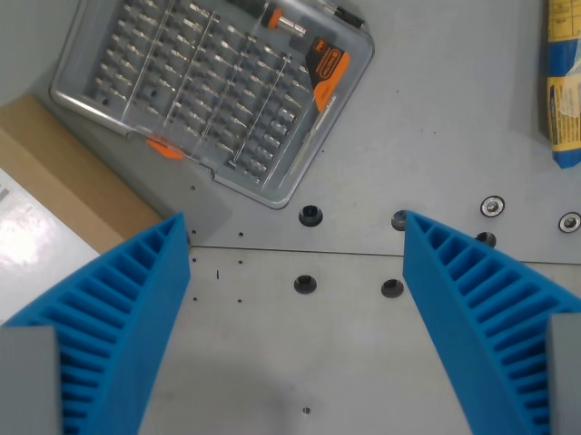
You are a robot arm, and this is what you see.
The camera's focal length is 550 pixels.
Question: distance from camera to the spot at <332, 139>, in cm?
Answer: 38.8 centimetres

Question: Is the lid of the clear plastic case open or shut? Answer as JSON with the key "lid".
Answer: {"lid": "shut"}

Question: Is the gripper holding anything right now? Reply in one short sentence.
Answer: No, there is nothing between the blue gripper fingers.

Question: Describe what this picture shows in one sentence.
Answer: Two blue ribbed gripper fingers reach over a grey tabletop with holes in it, with a clear case of small metal bits, a brown cardboard item and a yellow and blue package around the edges.

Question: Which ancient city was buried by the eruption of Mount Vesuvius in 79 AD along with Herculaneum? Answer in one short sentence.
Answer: The city was Pompeii.

